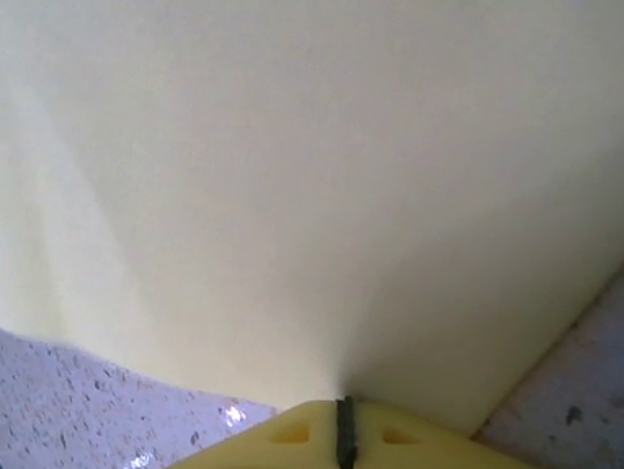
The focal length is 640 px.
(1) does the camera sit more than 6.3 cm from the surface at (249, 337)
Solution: Yes
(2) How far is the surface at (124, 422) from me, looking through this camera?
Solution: 16.7 cm
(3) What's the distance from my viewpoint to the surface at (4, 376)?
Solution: 24.9 cm
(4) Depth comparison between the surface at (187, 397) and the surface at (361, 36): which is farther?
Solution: The surface at (187, 397)
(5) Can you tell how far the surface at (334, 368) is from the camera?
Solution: 9.5 cm
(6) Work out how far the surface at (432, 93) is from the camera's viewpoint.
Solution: 6.9 cm
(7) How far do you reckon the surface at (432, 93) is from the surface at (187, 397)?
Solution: 9.3 cm
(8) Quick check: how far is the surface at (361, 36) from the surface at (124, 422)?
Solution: 12.8 cm
